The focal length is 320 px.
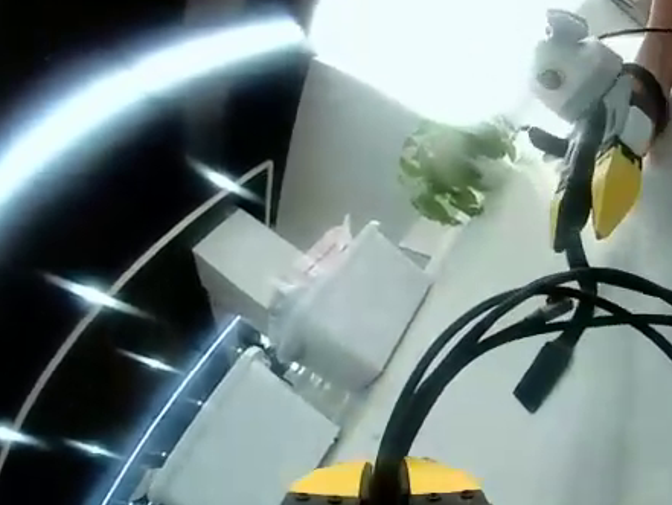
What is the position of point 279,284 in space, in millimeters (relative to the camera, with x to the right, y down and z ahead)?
(-133, 72, 745)

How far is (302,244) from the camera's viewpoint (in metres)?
4.494

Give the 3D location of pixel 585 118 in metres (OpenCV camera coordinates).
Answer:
(0.186, -0.117, 0.180)

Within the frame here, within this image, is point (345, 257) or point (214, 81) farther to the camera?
point (214, 81)

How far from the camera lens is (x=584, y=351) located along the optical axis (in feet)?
0.466

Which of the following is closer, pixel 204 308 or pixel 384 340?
pixel 384 340

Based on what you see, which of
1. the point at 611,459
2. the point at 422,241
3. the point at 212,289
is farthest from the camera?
the point at 212,289

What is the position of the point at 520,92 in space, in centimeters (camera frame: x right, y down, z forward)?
(127.5, -125.3, 188.4)

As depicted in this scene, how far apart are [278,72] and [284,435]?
9.842ft

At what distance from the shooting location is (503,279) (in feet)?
1.198

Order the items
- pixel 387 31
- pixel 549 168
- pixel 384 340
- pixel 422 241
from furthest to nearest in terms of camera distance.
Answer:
pixel 387 31
pixel 422 241
pixel 384 340
pixel 549 168

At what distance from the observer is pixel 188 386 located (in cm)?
425.0

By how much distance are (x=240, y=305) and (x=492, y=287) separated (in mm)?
3102

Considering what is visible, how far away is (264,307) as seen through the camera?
282.9cm

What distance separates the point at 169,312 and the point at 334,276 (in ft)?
11.284

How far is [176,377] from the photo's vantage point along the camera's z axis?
13.656ft

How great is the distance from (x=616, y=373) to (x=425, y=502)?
0.125 m

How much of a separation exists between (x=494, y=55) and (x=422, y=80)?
62.1cm

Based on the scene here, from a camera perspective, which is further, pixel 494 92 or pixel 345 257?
pixel 494 92

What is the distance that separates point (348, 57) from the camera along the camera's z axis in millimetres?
2492

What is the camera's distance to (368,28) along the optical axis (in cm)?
222.1

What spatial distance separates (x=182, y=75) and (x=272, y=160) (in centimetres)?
172.4

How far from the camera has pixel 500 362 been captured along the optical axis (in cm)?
23.7
